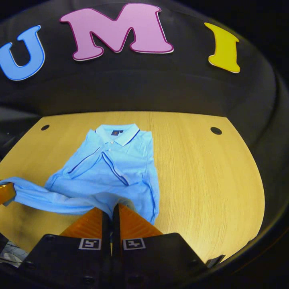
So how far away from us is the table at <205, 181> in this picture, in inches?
13 inches or so.
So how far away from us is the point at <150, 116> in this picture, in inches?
24 inches or so.
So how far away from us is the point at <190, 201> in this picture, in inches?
11 inches or so.
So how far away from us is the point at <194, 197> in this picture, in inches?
12 inches or so.
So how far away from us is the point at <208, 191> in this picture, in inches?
12 inches or so.
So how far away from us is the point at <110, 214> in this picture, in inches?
4 inches or so.
